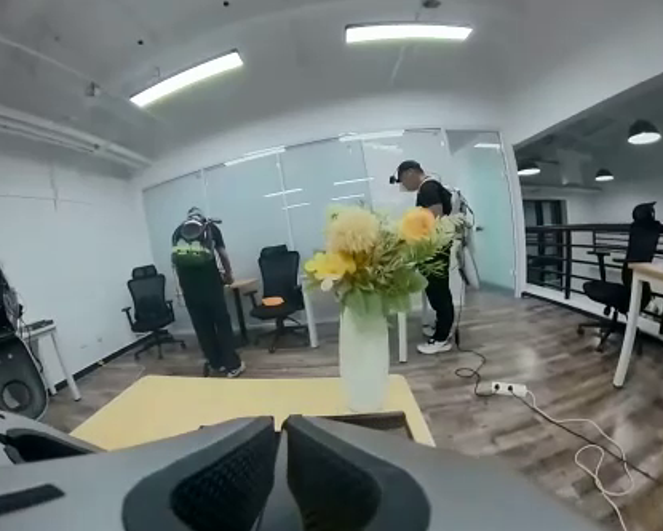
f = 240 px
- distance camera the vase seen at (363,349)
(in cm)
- Close to 28.7 cm.
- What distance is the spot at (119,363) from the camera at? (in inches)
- Somewhere near 78.2 in.
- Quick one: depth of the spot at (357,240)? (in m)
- 0.252 m, roughly.
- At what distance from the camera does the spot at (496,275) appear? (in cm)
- It's about 341.2 cm away.
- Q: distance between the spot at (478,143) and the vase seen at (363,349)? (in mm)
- Looks like 3928 mm.
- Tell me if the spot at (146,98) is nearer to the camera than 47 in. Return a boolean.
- False
